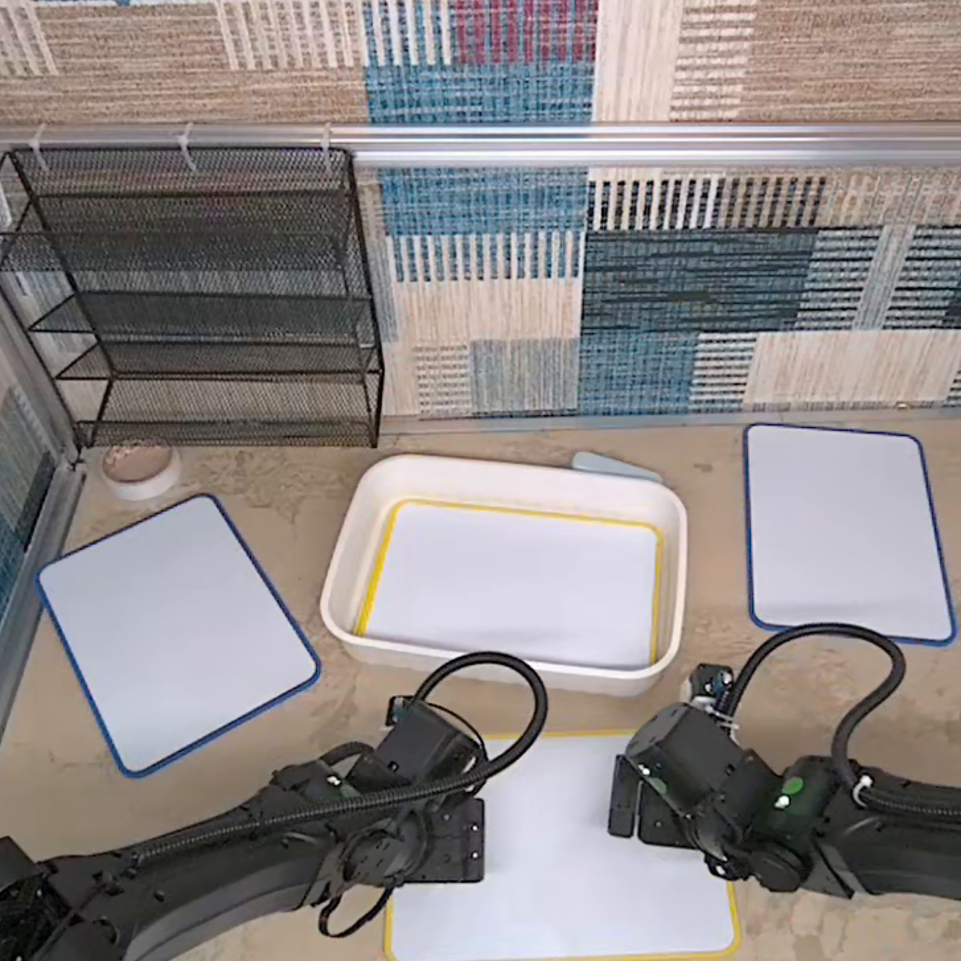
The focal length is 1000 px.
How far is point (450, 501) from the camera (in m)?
1.127
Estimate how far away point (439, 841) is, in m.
0.800
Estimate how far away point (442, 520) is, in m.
1.125
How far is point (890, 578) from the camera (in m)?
1.078
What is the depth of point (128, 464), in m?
1.201
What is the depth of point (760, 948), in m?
0.845
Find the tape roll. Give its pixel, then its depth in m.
(139, 469), 1.186 m
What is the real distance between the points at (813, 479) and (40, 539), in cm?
91.9
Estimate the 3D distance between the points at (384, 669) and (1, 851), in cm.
53.0
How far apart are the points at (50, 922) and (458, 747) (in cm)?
30.4
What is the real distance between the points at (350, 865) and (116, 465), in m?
0.734
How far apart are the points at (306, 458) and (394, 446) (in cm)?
10.7
